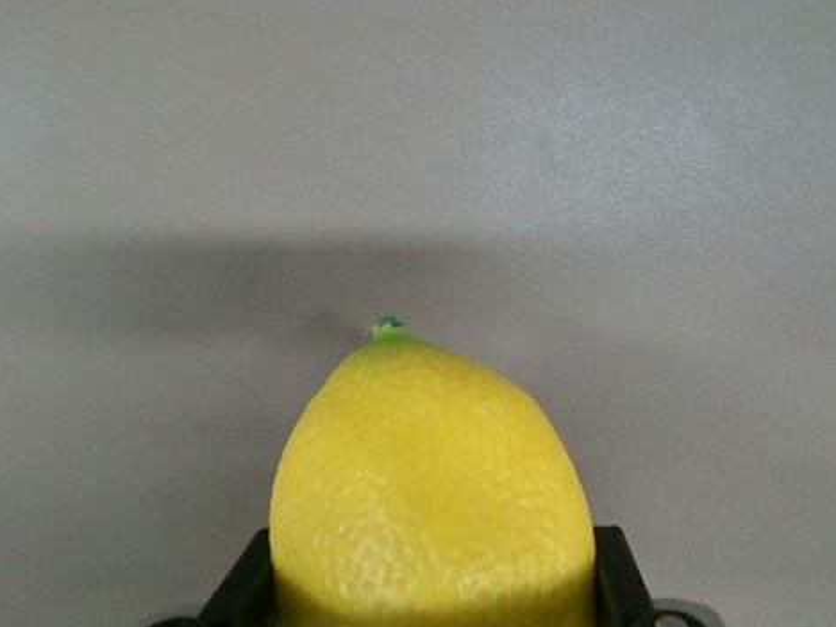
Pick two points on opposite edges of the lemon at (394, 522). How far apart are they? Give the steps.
Real size ~ 6.3 cm
Edge pixels: (270, 522), (590, 522)
Size in pixels = 590 - 270 = 320 px
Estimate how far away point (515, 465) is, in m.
0.129
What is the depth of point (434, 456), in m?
0.126
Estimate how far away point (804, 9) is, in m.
0.204
